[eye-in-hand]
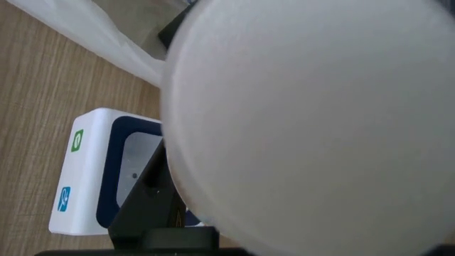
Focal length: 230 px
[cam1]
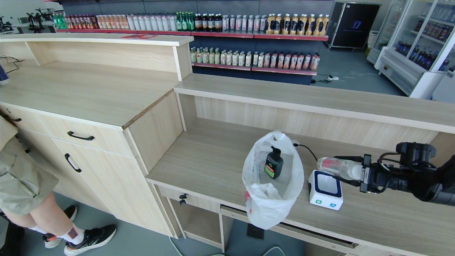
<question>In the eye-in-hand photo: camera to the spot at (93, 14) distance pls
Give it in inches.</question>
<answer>8 inches</answer>
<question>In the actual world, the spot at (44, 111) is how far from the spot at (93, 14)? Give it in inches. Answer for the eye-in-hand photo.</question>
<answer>4 inches</answer>
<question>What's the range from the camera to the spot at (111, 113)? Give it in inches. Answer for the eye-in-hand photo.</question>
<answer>7 inches</answer>
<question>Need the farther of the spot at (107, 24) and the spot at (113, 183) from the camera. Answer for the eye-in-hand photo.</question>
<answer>the spot at (107, 24)</answer>
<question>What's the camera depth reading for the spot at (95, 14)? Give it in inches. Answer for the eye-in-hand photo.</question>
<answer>8 inches</answer>
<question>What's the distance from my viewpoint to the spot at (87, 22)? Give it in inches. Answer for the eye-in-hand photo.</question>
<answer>8 inches</answer>
